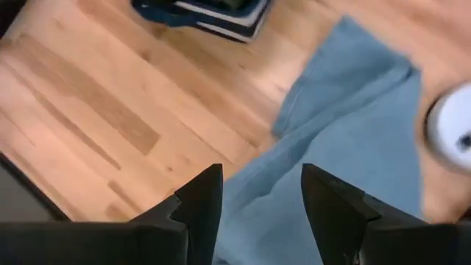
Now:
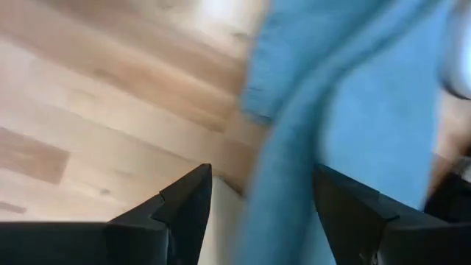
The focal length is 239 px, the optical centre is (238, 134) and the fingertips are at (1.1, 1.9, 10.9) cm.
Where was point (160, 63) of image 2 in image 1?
[230, 96]
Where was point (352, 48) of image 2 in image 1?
[347, 103]
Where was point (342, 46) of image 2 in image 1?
[343, 101]
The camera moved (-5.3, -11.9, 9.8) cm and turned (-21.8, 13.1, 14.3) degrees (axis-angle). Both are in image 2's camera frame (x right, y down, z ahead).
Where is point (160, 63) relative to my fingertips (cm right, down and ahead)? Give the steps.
Match in image 1: (230, 96)
Lens distortion: small
Corrected for the turn = (230, 96) rotated by (21.8, -13.1, -14.3) degrees = (144, 0)
Disparity in y = 0 - 63 = -63 px
Pixels from centre = 0 - 134 = -134 px
Depth = (focal length * move down - pixels from centre * move ahead) / disparity = (239 * (-11.9) - (-134) * 9.8) / (-63) = (-2844.1 - (-1313.2)) / (-63) = -1530.9 / (-63) = 24.3 cm
Right of the camera = (x - centre x) * depth / focal length = (160 - 238) * 24.3 / 239 = -7.9 cm
Down from the camera = (y - centre y) * depth / focal length = (63 - 134) * 24.3 / 239 = -7.2 cm
From the fingertips = (right, down, depth) - fingertips = (-7.9, -7.2, 24.3) - (1.1, 1.9, 10.9) = (-9.0, -9.1, 13.4) cm
Between the fingers? no
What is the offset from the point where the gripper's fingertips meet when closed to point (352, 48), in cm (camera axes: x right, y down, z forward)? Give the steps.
Match in image 1: (347, 103)
Lens distortion: small
Corrected for the turn = (347, 103) rotated by (21.8, -13.1, -14.3) degrees = (274, -15)
Disparity in x = 274 - 352 = -78 px
Pixels from centre = 274 - 238 = 36 px
Depth = (focal length * move right - pixels from centre * move ahead) / disparity = (239 * (-5.3) - 36 * 9.8) / (-78) = (-1266.7 - 352.8) / (-78) = -1619.5 / (-78) = 20.8 cm
Right of the camera = (x - centre x) * depth / focal length = (352 - 238) * 20.8 / 239 = 9.9 cm
Down from the camera = (y - centre y) * depth / focal length = (48 - 134) * 20.8 / 239 = -7.5 cm
From the fingertips = (right, down, depth) - fingertips = (9.9, -7.5, 20.8) - (1.1, 1.9, 10.9) = (8.8, -9.4, 9.9) cm
Between the fingers? no
